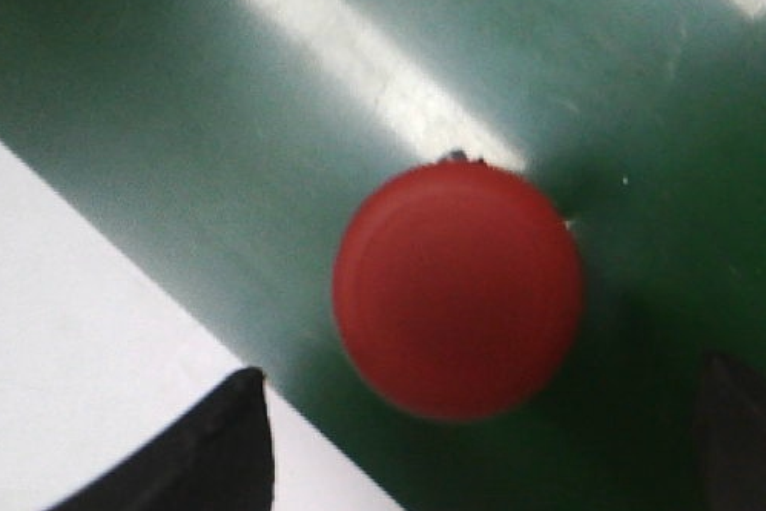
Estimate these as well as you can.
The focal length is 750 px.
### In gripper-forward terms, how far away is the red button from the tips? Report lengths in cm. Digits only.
1.4

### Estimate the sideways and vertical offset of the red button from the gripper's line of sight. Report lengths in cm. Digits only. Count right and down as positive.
-0.7, -1.8

